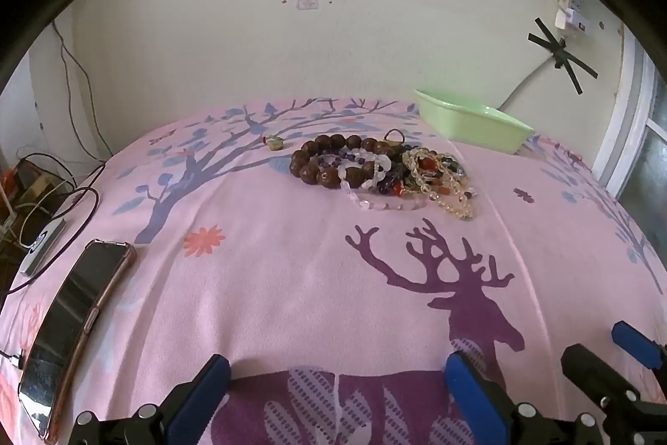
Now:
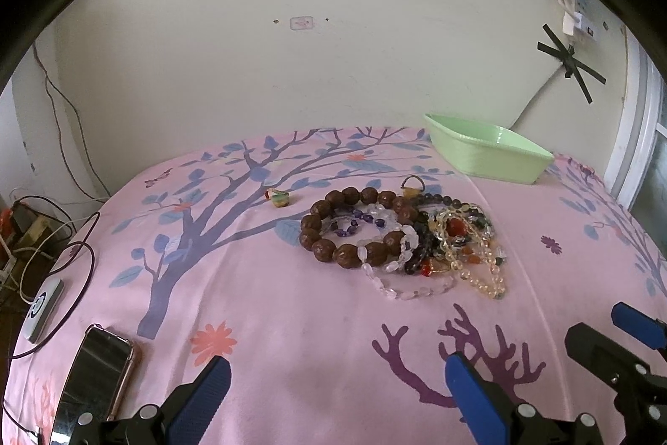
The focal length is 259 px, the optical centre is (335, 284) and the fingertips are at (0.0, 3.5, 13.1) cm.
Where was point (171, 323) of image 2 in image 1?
[168, 230]
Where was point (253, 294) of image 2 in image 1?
[244, 205]
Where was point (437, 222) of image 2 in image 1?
[410, 156]
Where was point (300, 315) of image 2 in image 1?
[283, 217]
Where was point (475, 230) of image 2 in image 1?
[447, 170]
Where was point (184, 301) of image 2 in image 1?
[182, 214]
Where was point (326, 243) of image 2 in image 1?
[311, 166]
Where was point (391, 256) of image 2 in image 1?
[367, 179]
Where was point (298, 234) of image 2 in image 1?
[288, 165]
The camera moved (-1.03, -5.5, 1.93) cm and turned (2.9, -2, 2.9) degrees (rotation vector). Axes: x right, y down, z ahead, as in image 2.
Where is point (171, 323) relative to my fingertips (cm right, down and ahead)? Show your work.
Match in image 1: (168, 230)
Lens distortion: too large to triangulate
Estimated depth ≈ 15.7 cm
Right of the camera ≈ -11.7 cm
Down from the camera ≈ 2.8 cm
From the fingertips = (right, down, depth) - fingertips = (-11.7, 2.8, 15.7) - (0.0, 3.5, 13.1) = (-11.7, -0.7, 2.6) cm
Would the fingertips close on that exact spot? no
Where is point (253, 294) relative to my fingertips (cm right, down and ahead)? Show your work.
Match in image 1: (244, 205)
Lens distortion: too large to triangulate
Estimated depth ≈ 17.0 cm
Right of the camera ≈ -5.6 cm
Down from the camera ≈ 0.7 cm
From the fingertips = (right, down, depth) - fingertips = (-5.6, 0.7, 17.0) - (0.0, 3.5, 13.1) = (-5.6, -2.8, 3.9) cm
Would the fingertips close on that exact spot? no
